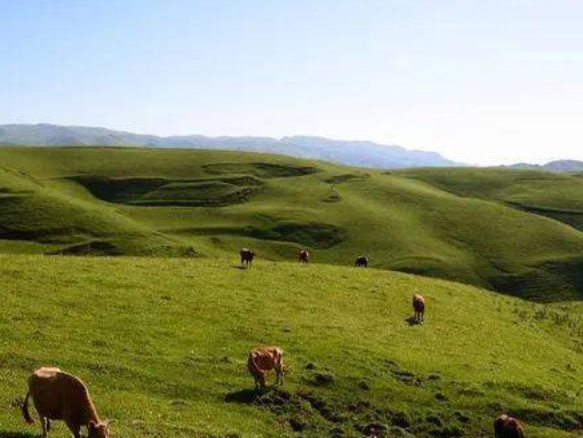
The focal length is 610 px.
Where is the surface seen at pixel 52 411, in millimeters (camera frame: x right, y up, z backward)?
(-8055, -6514, -20743)

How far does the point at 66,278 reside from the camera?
142 feet

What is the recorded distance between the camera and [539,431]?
30299mm

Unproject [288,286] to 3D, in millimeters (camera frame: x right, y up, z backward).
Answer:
(-223, -5532, -49956)

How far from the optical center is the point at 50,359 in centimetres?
2958

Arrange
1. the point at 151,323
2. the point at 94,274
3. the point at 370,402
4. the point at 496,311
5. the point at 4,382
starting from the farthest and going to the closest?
the point at 496,311
the point at 94,274
the point at 151,323
the point at 370,402
the point at 4,382

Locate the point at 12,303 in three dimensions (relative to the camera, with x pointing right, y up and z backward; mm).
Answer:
(-16443, -5018, -36191)

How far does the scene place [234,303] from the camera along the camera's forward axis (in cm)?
4257

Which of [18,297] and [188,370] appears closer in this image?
[188,370]

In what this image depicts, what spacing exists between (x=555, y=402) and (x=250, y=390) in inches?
688

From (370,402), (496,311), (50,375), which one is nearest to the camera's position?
(50,375)

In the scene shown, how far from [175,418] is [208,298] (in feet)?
58.2

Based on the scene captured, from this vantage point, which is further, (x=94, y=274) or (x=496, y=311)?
(x=496, y=311)

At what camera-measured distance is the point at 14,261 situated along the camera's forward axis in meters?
46.5

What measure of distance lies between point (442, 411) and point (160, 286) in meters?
22.4

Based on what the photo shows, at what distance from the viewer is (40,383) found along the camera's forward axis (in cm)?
2061

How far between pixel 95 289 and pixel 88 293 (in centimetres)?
110

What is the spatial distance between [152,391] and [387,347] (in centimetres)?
1547

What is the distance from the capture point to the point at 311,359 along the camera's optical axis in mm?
34543

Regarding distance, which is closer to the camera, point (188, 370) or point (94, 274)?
point (188, 370)

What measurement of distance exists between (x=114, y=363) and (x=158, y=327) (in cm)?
577

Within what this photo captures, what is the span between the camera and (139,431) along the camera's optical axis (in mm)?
23016

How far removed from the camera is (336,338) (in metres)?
38.1
